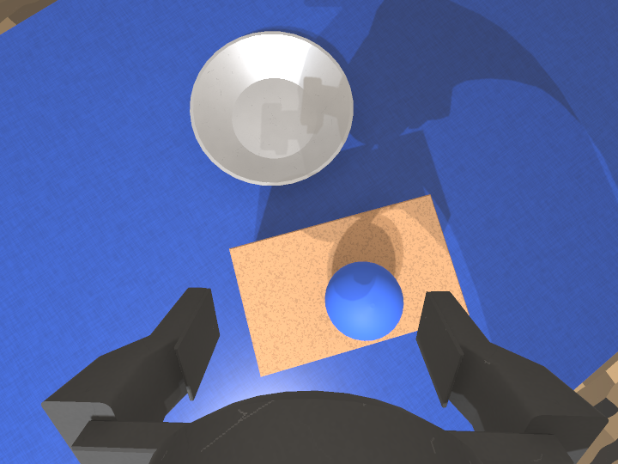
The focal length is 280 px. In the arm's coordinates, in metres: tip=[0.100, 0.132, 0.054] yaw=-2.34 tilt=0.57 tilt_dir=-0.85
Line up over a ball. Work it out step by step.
Ball: at (364, 301)
Spot straight below the gripper: (310, 292)
Offset right in the picture ≈ 0.025 m
Offset up in the picture ≈ 0.000 m
Picture right, in the arm's axes = (cos(yaw), sin(yaw)) = (cos(-2.34), sin(-2.34)) = (-0.696, -0.718)
Picture up, in the arm's axes = (-sin(yaw), cos(yaw)) = (0.718, -0.696)
Move = offset right * picture right + offset up * picture up = 0.025 * (-0.696, -0.718) + 0.000 * (0.718, -0.696) = (-0.017, -0.018) m
Target = tip + move = (0.100, 0.132) + (-0.017, -0.018) = (0.083, 0.114) m
Length of the move = sqrt((-0.017)^2 + (-0.018)^2) = 0.025 m
Lined up to begin with (within 0.02 m)? 0.025 >= 0.02, so no
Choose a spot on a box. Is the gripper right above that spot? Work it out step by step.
Box: at (306, 267)
Spot straight below the gripper: (310, 292)
Offset right in the picture ≈ -0.003 m
Offset up in the picture ≈ 0.016 m
Picture right, in the arm's axes = (cos(yaw), sin(yaw)) = (cos(-2.34), sin(-2.34)) = (-0.696, -0.718)
Picture up, in the arm's axes = (-sin(yaw), cos(yaw)) = (0.718, -0.696)
Move = offset right * picture right + offset up * picture up = -0.003 * (-0.696, -0.718) + 0.016 * (0.718, -0.696) = (0.014, -0.009) m
Target = tip + move = (0.100, 0.132) + (0.014, -0.009) = (0.114, 0.123) m
Length of the move = sqrt(0.014^2 + (-0.009)^2) = 0.017 m
Lined up (within 0.02 m)? 0.017 < 0.02, so yes
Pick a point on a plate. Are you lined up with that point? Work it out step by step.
Plate: at (271, 108)
Spot straight below the gripper: (310, 292)
Offset right in the picture ≈ -0.037 m
Offset up in the picture ≈ 0.167 m
Picture right, in the arm's axes = (cos(yaw), sin(yaw)) = (cos(-2.34), sin(-2.34)) = (-0.696, -0.718)
Picture up, in the arm's axes = (-sin(yaw), cos(yaw)) = (0.718, -0.696)
Move = offset right * picture right + offset up * picture up = -0.037 * (-0.696, -0.718) + 0.167 * (0.718, -0.696) = (0.146, -0.090) m
Target = tip + move = (0.100, 0.132) + (0.146, -0.090) = (0.246, 0.042) m
Length of the move = sqrt(0.146^2 + (-0.090)^2) = 0.172 m
Lined up (within 0.02 m)? 0.172 >= 0.02, so no
